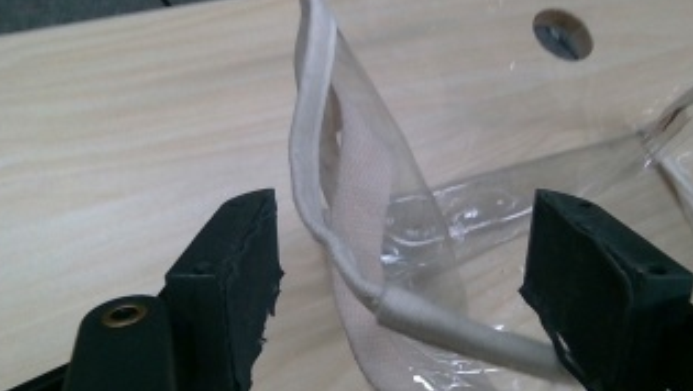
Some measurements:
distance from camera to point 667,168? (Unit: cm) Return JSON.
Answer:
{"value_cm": 32.7}
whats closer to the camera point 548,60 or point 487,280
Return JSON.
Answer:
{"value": "point 487,280"}
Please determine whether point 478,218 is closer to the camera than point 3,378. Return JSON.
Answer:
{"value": false}
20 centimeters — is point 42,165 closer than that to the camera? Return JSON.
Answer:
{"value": false}
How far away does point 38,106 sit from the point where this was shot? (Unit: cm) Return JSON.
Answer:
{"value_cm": 26.9}
